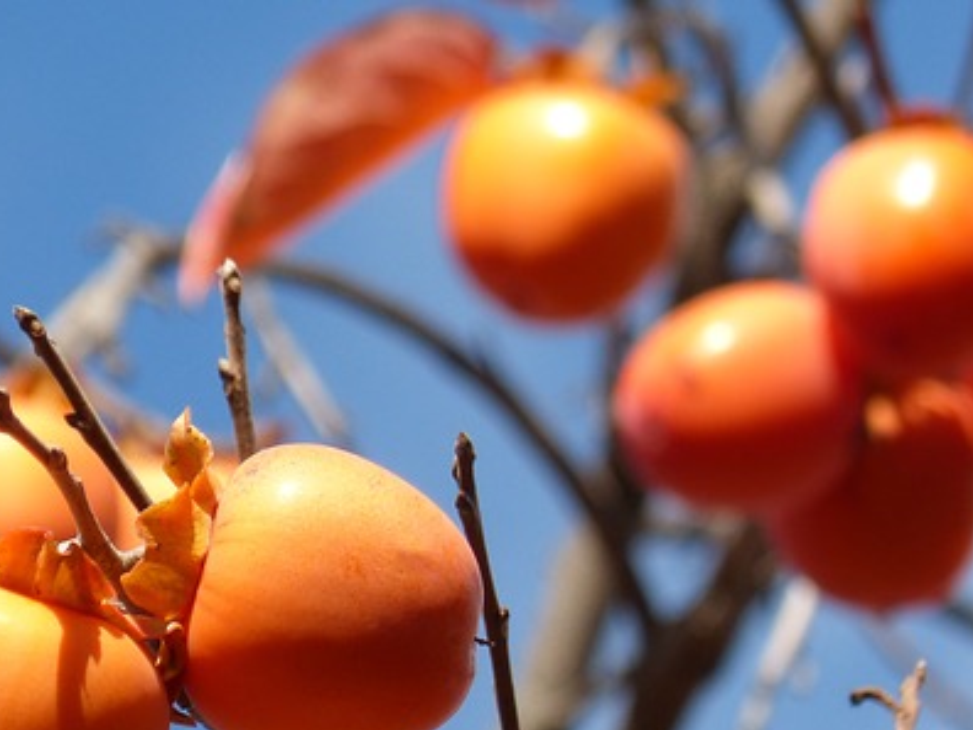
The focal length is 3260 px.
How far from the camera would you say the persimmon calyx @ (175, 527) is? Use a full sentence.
The distance from the camera to the persimmon calyx @ (175, 527) is 66.2 cm.
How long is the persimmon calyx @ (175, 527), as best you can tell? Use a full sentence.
The maximum extent of the persimmon calyx @ (175, 527) is roughly 4.2 cm.
